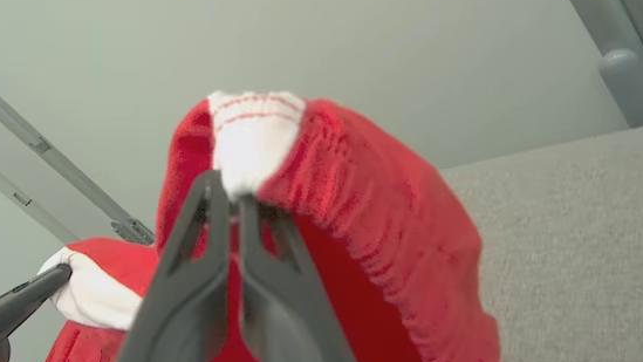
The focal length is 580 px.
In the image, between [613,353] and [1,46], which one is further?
[1,46]

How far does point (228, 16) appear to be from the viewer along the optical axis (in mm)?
695

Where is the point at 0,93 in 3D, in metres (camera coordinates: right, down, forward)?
(-0.562, -0.153, 0.933)

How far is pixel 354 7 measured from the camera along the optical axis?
2.110 feet

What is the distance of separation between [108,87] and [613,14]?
65.2cm

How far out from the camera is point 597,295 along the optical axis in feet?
1.001

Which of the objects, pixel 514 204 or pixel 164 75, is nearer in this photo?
pixel 514 204

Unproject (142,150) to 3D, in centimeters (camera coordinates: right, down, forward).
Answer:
(-29.7, -5.0, 93.4)

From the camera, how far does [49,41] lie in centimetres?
81.0

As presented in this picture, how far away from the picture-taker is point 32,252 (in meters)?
1.054

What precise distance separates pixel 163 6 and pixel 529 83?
43.8cm

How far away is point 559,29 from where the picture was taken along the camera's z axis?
1.991 feet

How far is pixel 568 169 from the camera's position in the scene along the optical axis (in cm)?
38.3

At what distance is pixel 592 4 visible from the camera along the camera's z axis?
0.585 meters

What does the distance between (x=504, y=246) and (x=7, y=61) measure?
835 millimetres

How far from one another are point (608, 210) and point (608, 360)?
0.092 meters

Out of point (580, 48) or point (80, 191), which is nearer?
point (580, 48)

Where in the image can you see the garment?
[391,306]
